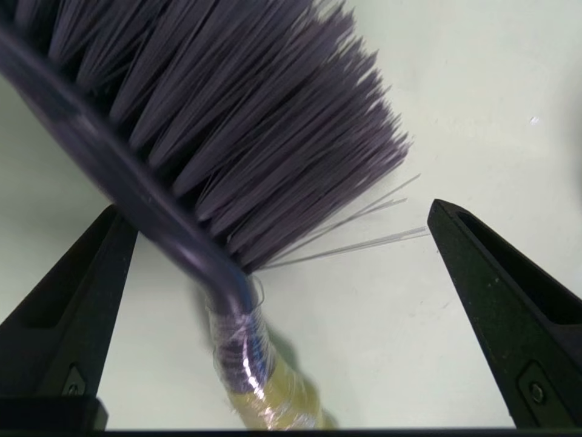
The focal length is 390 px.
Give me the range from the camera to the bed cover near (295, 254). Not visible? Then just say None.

None

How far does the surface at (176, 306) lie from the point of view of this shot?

0.147 metres

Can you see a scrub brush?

yes

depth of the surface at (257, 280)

0.152 metres

